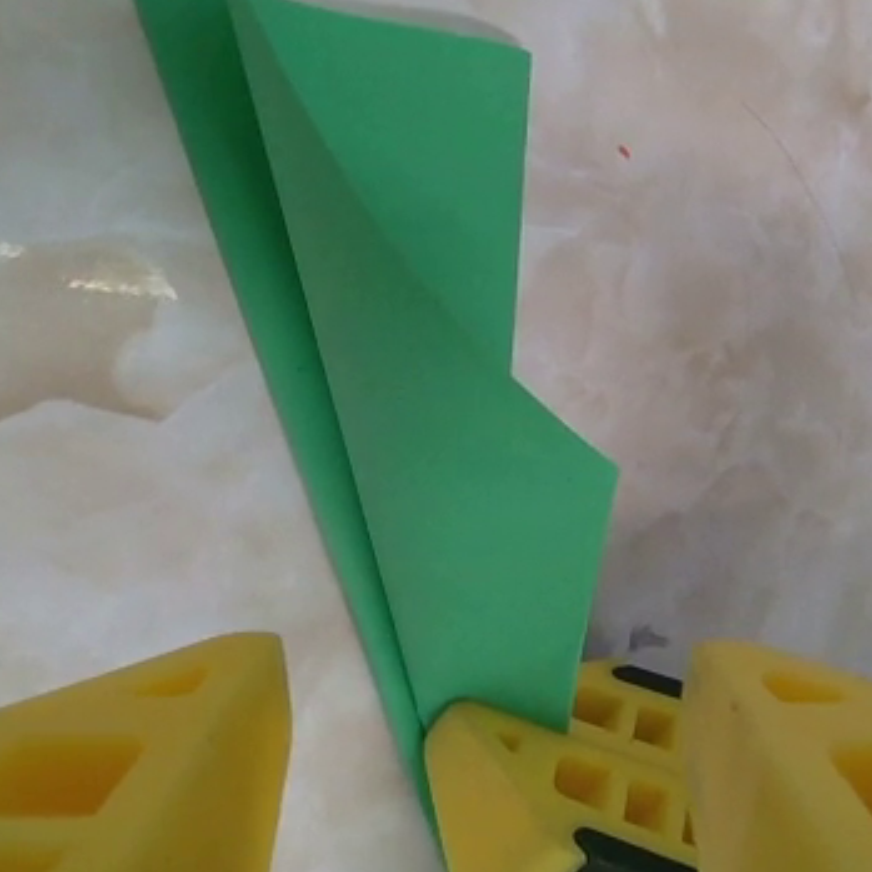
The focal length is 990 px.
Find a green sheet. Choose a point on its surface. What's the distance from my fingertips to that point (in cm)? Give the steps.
Where the fingertips would meet: at (489, 684), depth ≈ 9.4 cm
Green sheet: at (356, 143), depth ≈ 17.4 cm
Ahead = object depth - fingertip depth = 17.4 - 9.4 = 8.0 cm
Right of the fingertips ≈ -2.3 cm
Down from the fingertips ≈ -6.6 cm
Straight-line distance = √(ahead² + right² + down²) = √(8.0² + (-2.3)² + (-6.6)²) = 10.6 cm
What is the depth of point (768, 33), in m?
0.240
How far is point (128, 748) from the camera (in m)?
0.071
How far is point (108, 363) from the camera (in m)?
0.152
